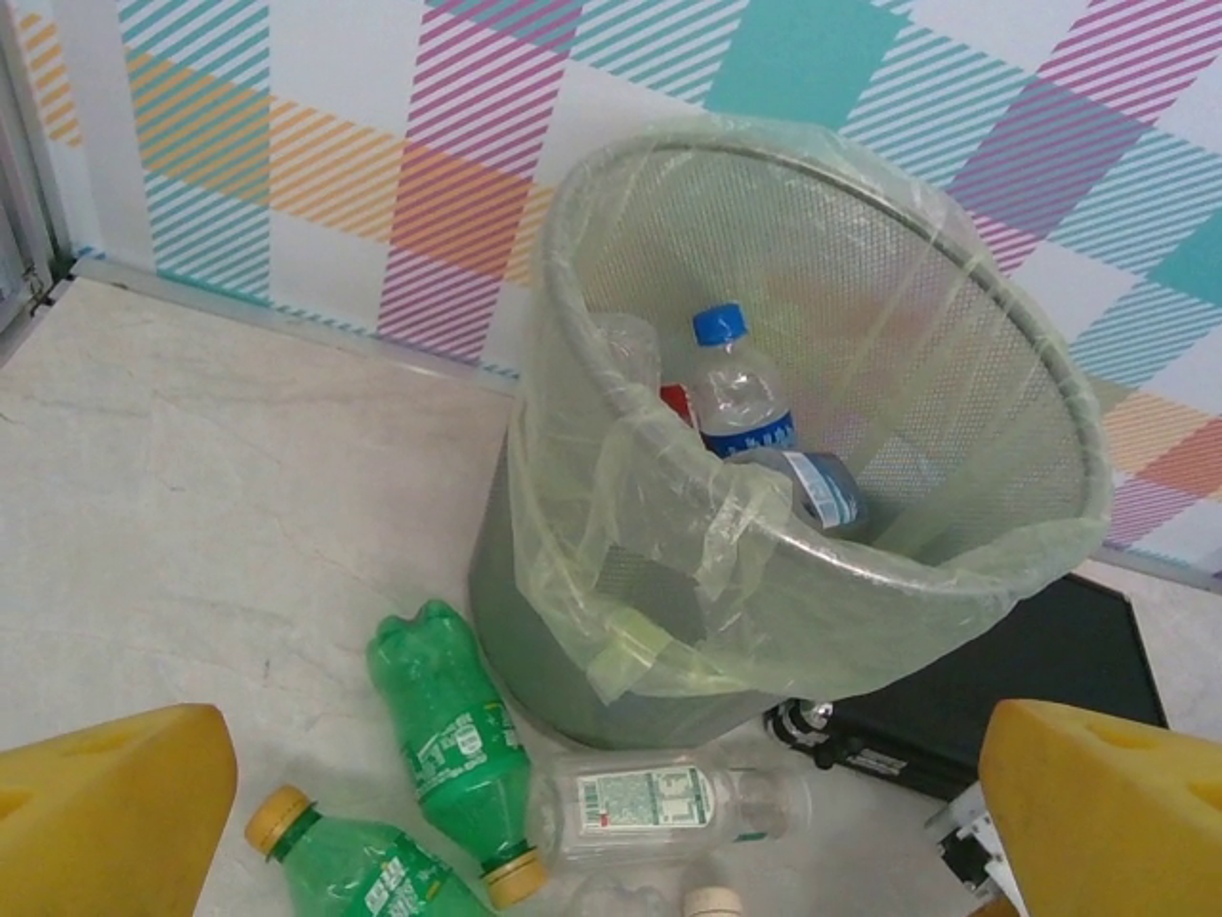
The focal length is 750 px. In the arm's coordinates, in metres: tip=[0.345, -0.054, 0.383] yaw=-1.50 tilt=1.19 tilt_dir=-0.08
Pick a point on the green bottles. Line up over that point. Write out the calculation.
Green bottles: at (449, 726)
Going straight down, the gripper lands: below the image
Gap right in the image ≈ 0.024 m
Gap up in the image ≈ 0.116 m
Image right, in the arm's axes = (cos(yaw), sin(yaw)) = (cos(-1.50), sin(-1.50)) = (0.071, -0.997)
Image up, in the arm's axes = (-sin(yaw), cos(yaw)) = (0.997, 0.071)
Move = gap right * image right + gap up * image up = 0.024 * (0.071, -0.997) + 0.116 * (0.997, 0.071) = (0.117, -0.016) m
New position = tip + move = (0.345, -0.054) + (0.117, -0.016) = (0.462, -0.070) m
Length of the move = sqrt(0.117^2 + (-0.016)^2) = 0.118 m
Lined up to begin with (within 0.02 m)? 0.118 >= 0.02, so no
